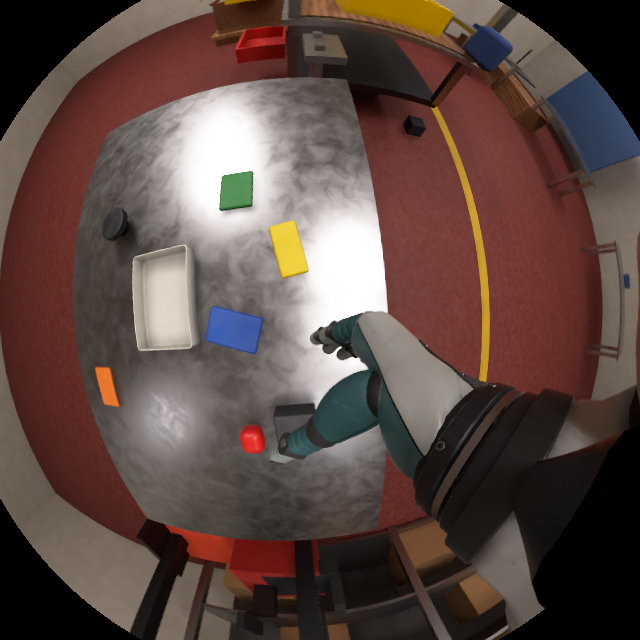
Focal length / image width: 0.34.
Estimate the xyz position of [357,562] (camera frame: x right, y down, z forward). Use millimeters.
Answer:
(432, 2793, 1398)

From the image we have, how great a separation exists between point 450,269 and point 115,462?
82.10 inches

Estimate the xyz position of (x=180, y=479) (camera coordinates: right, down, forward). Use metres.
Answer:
(-0.428, 0.489, 0.455)

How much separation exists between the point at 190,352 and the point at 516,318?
2.31 metres

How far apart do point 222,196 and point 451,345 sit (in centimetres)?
157.5

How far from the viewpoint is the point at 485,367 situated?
142.2 centimetres

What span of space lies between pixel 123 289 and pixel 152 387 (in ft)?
0.88

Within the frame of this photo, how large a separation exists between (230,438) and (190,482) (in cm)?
26.1

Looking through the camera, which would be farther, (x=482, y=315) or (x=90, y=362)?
(x=482, y=315)

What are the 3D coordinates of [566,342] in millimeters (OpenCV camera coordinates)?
(3337, 305, 1617)

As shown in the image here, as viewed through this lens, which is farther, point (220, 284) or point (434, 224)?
point (434, 224)

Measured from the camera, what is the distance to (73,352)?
1.07m

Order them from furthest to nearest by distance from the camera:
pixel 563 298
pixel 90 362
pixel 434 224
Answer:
1. pixel 563 298
2. pixel 434 224
3. pixel 90 362

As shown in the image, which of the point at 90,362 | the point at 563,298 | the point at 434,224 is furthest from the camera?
the point at 563,298

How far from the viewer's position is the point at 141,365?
43.0cm

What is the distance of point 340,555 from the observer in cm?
135.8

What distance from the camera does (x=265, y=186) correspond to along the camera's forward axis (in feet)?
1.43

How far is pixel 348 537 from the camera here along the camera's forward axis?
1.43m

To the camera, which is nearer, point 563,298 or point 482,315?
point 482,315

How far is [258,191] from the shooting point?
0.44 m

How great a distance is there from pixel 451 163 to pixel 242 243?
193.0 cm

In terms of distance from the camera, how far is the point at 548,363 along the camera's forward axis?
5.145ft

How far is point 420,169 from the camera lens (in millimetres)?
1278
